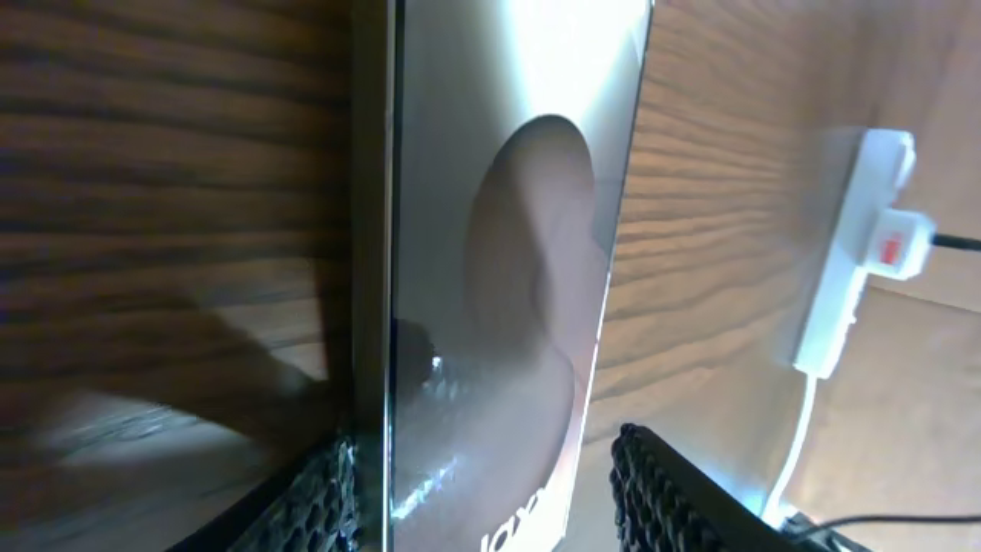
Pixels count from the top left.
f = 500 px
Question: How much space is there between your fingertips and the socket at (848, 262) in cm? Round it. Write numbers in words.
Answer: Forty-one centimetres

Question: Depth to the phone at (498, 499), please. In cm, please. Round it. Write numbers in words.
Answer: Eleven centimetres

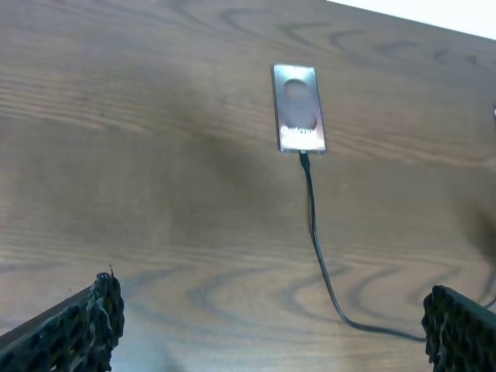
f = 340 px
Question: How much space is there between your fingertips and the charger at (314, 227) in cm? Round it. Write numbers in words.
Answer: Thirty-nine centimetres

